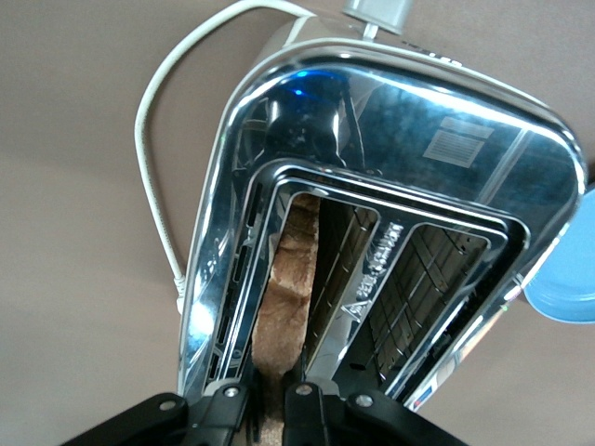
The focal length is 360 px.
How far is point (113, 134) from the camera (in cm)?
30.6
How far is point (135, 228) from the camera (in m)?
0.357
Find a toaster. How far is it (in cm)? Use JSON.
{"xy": [444, 176], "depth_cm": 13.3}
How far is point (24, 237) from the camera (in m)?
0.360
